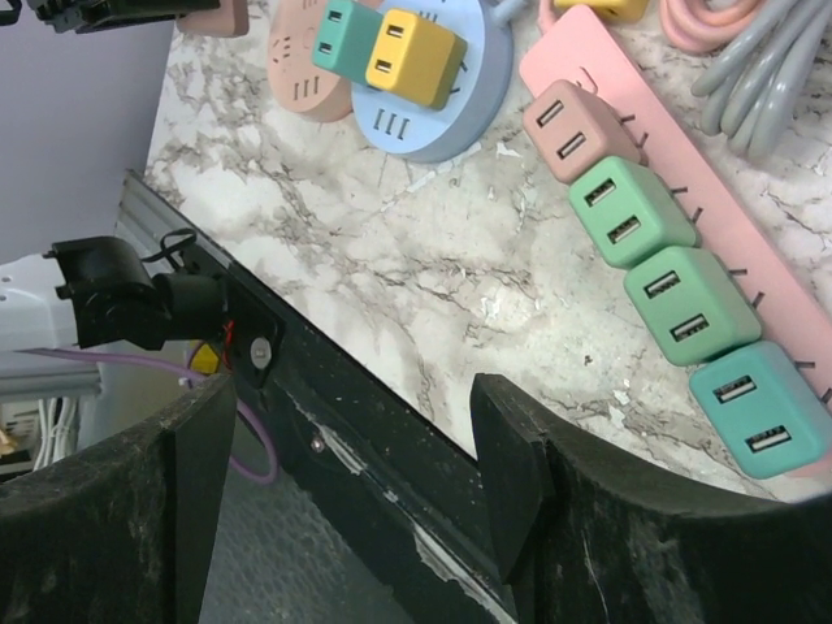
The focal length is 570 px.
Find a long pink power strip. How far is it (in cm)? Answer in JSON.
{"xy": [577, 55], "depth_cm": 27.0}
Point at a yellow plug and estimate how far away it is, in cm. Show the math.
Location: (416, 55)
Endpoints: (375, 43), (457, 74)
Apparent size = √((457 − 375)² + (74 − 43)²) = 88 px
Real size ≈ 4.9 cm
Depth = focal length × real size / apparent size = 570 × 4.9 / 88 = 31.7 cm
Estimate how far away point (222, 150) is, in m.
0.557
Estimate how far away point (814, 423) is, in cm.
17.5
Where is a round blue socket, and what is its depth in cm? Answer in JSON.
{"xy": [424, 135], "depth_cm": 33.6}
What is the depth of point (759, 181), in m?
0.242
